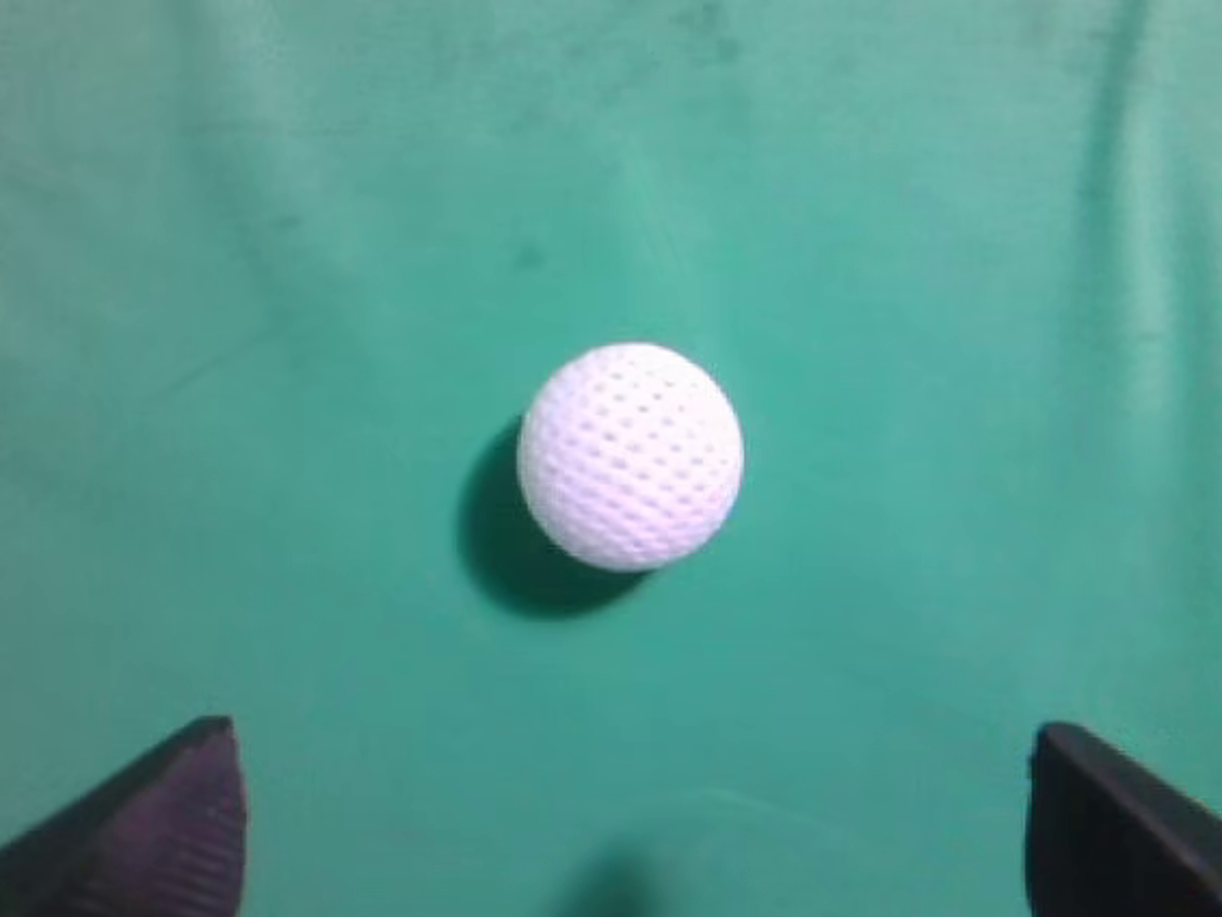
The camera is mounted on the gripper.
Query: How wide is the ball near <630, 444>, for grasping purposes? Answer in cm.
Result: 3.8 centimeters.
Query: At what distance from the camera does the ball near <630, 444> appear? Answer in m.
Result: 0.171 meters.
